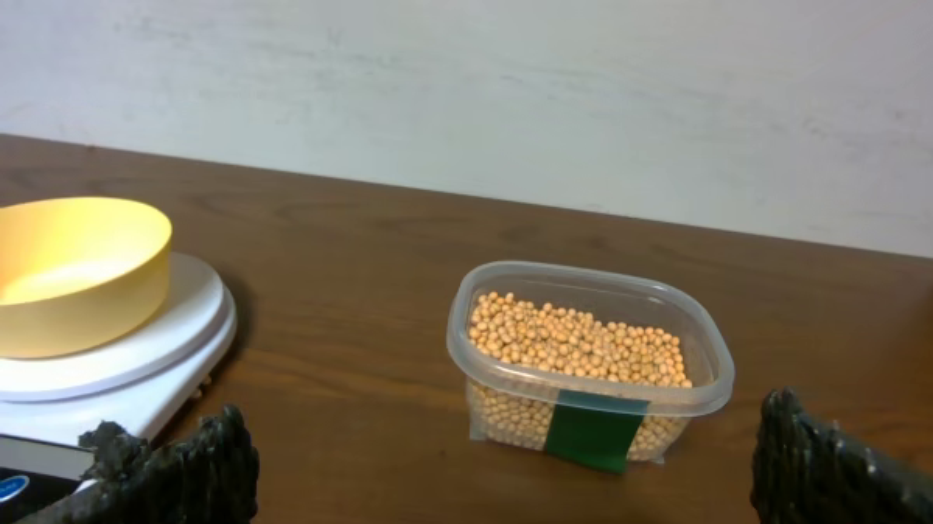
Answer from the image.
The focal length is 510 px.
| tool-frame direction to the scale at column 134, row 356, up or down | Down |
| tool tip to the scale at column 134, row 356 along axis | 16.0 centimetres |
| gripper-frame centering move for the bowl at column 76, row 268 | 27.0 centimetres to the left / 5.7 centimetres down |
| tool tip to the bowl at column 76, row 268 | 35.4 centimetres |
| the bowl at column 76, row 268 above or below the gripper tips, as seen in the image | Above |
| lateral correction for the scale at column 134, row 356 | Left |
